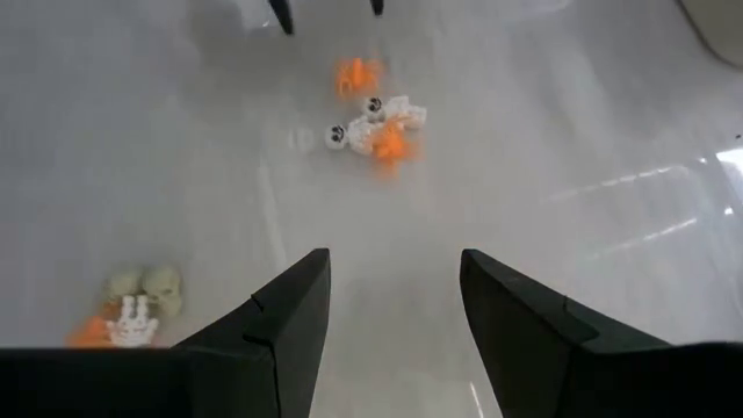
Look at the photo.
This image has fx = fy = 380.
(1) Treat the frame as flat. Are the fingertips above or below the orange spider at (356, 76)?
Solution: Below
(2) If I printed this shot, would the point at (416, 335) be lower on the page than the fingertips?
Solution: Yes
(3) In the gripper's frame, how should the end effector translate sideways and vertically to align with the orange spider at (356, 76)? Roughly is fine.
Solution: 2 cm left and 5 cm up
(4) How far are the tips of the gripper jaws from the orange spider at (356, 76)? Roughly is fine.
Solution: Approximately 14 cm
